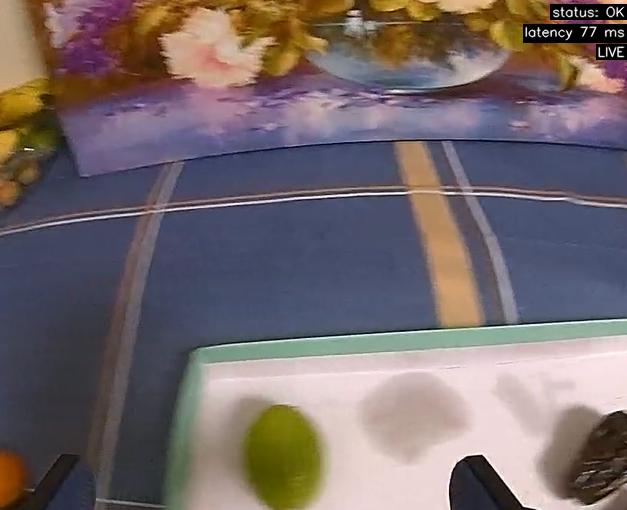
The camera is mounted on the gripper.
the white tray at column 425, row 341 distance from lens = 240 millimetres
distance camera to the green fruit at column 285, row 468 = 187 millimetres
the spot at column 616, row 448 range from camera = 182 millimetres
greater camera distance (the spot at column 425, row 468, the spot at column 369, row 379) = The spot at column 369, row 379
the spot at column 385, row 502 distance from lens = 203 millimetres
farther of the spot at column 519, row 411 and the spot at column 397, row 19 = The spot at column 397, row 19
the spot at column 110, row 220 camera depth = 359 millimetres
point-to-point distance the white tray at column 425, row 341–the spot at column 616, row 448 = 118 millimetres
